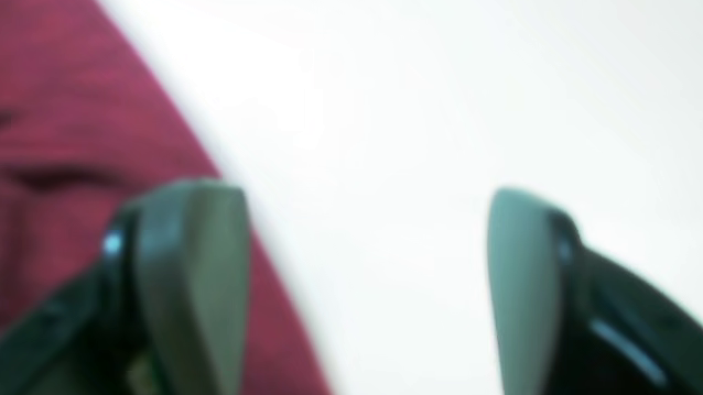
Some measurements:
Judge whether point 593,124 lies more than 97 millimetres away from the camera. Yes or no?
yes

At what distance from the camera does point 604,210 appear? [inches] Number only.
8

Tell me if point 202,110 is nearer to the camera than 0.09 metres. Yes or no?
no

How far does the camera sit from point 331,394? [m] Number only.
0.17

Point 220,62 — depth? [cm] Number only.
21

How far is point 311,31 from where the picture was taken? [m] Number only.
0.22

